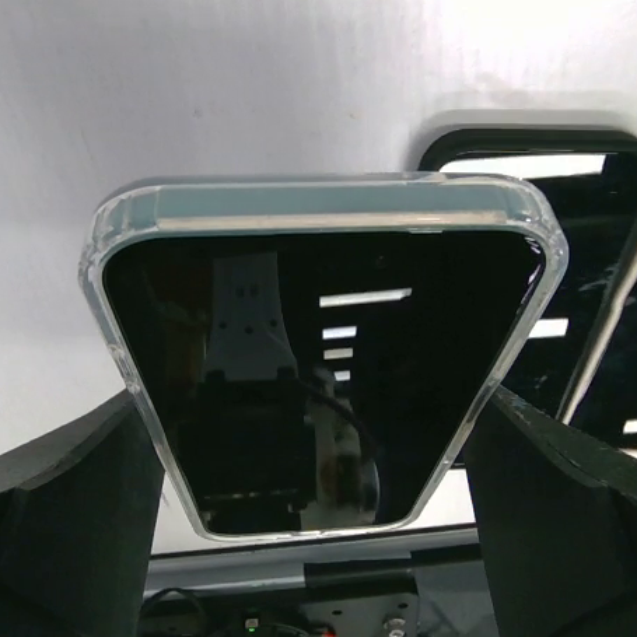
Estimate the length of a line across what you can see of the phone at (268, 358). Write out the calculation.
True size: about 7.4 cm
Endpoints: (117, 363), (516, 351)
Size in pixels = sqrt((516 - 117)^2 + (363 - 351)^2) = 399 px
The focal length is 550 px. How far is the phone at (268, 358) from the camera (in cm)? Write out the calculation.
Depth = focal length * true size / size in pixels = 550 * 7.4 / 399 = 10.2 cm
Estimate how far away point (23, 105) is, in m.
0.153
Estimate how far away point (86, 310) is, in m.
0.197
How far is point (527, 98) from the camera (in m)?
0.161
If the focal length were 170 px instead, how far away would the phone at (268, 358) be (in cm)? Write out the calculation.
Depth = focal length * true size / size in pixels = 170 * 7.4 / 399 = 3.2 cm
